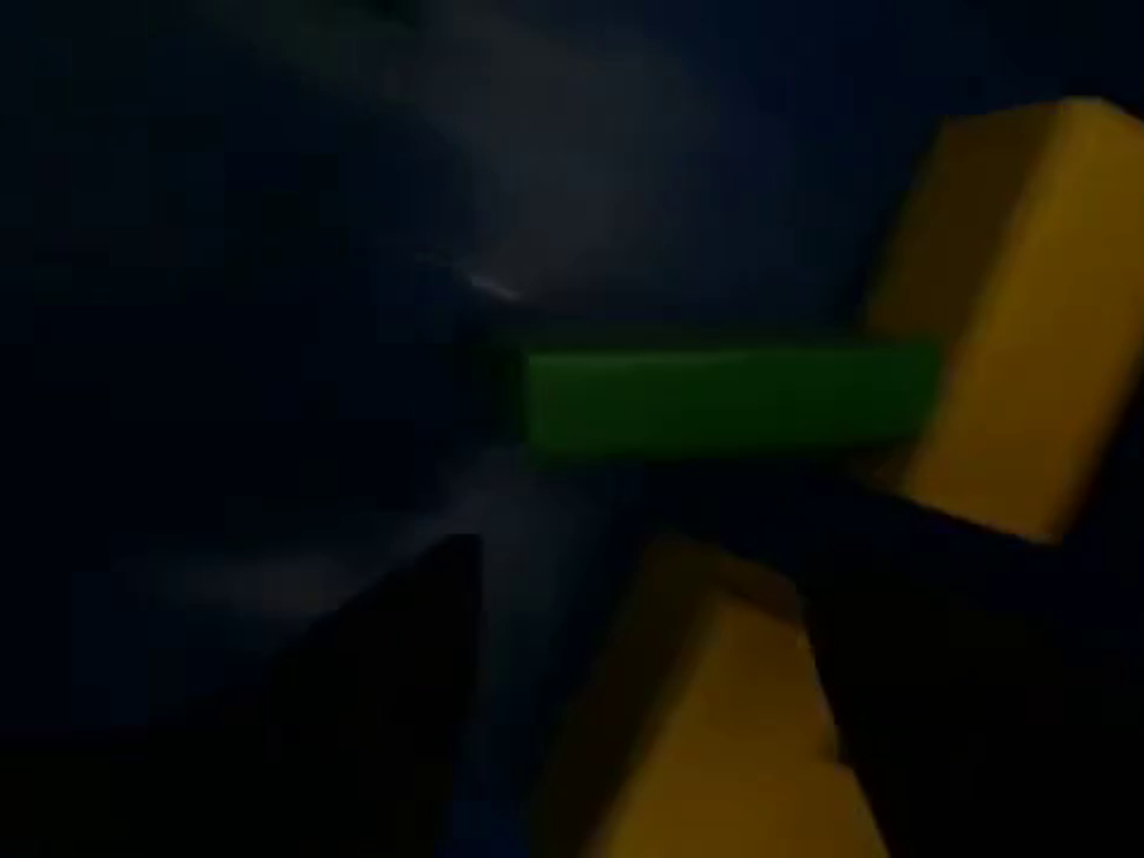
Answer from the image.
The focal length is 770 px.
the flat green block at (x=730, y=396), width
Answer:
Approximately 1.3 centimeters.
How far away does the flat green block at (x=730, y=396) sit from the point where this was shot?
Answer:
Approximately 9.5 centimeters.
